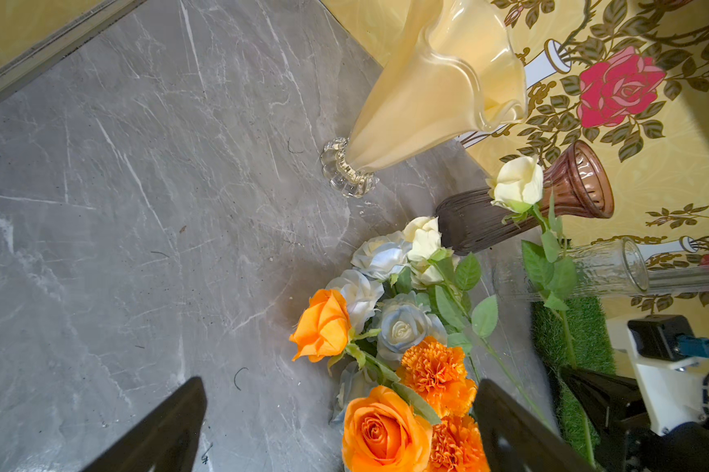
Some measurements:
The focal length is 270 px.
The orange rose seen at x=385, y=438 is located 171 mm from the end effector's fingertips.
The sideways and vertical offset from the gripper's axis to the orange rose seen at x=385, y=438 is 41 mm right and 151 mm down.
